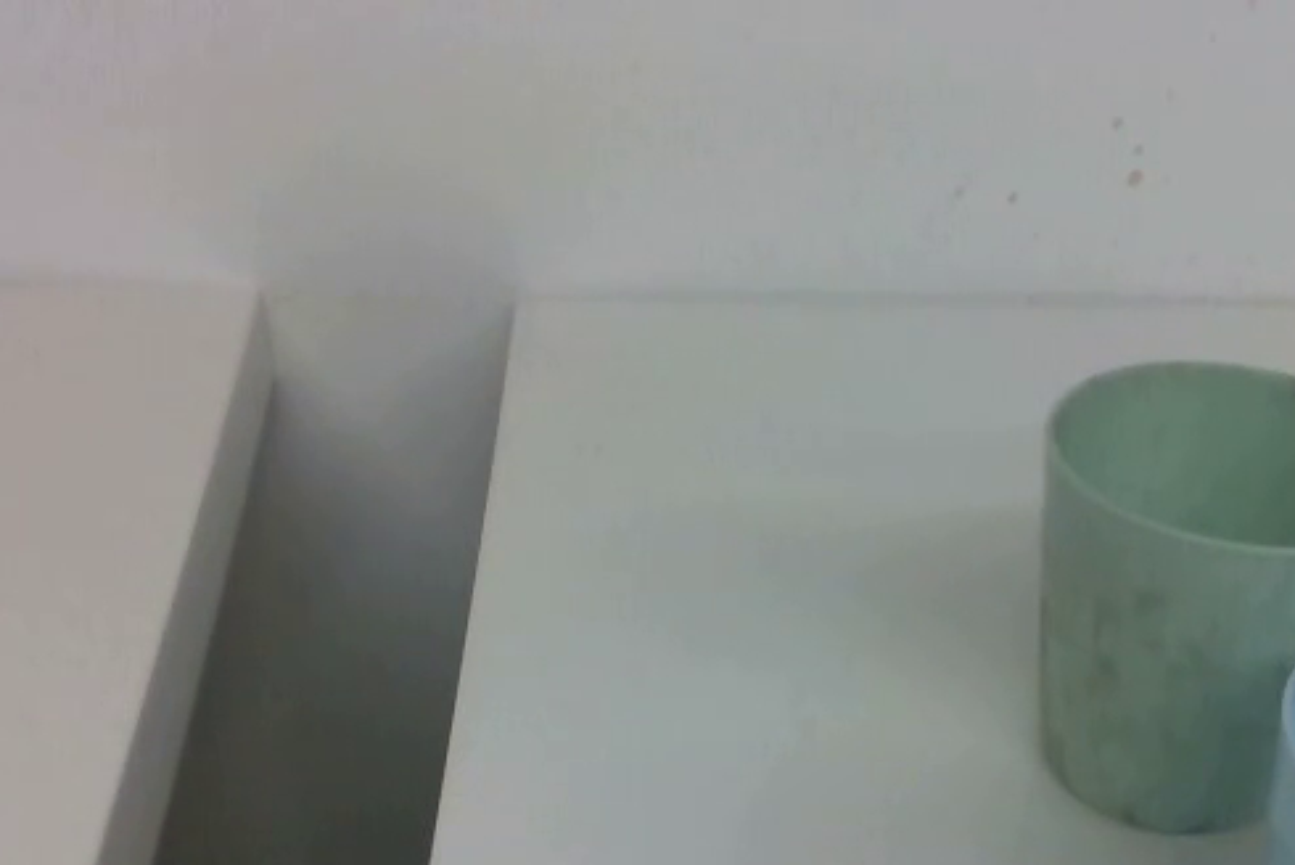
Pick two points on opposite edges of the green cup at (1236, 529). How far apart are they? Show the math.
True size ≈ 10.6 cm
Opposite edges: (1229, 825), (1241, 368)
Apparent size = √((1241 − 1229)² + (825 − 368)²) = 457 px
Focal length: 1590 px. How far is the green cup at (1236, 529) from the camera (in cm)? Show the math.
Distance from the camera = focal length × true size / apparent size = 1590 × 10.6 / 457 = 36.9 cm
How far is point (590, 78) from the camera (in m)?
0.57
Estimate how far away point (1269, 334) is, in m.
0.61
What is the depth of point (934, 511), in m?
0.50
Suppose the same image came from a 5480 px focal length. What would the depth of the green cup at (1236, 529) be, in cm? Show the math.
Distance from the camera = focal length × true size / apparent size = 5480 × 10.6 / 457 = 127.1 cm
